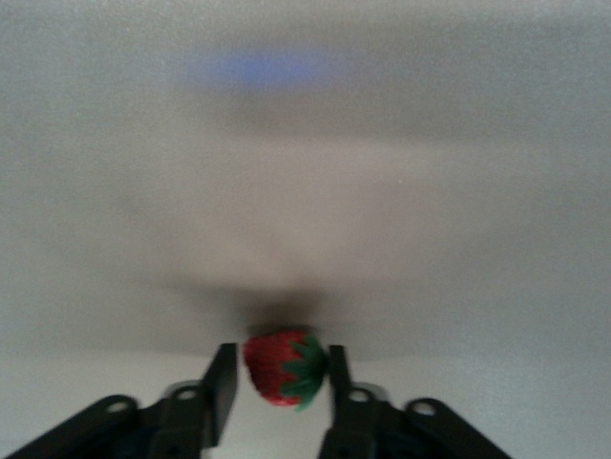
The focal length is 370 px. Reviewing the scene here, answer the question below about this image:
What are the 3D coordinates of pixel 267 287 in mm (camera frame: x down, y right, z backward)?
(23, -16, -152)

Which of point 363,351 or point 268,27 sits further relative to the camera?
point 363,351

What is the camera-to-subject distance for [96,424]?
0.102 meters

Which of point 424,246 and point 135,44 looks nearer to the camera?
point 135,44

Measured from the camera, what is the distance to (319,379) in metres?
0.144

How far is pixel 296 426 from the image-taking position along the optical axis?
0.646ft

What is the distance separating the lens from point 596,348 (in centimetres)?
16.5

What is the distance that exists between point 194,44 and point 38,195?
0.265 ft

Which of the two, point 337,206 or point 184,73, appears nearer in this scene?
point 184,73

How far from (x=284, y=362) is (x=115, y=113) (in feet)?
0.345

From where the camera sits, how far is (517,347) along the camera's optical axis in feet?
0.543

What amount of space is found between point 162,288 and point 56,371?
0.082 m

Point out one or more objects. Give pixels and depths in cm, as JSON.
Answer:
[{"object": "end berry", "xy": [282, 368], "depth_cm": 14.0}]

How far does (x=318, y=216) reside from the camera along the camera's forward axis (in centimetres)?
13.5

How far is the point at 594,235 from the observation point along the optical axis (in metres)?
0.137

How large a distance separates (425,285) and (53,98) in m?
0.147

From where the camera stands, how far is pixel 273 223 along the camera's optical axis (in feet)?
0.450

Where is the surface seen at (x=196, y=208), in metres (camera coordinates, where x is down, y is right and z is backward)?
(-0.008, -0.041, -0.135)
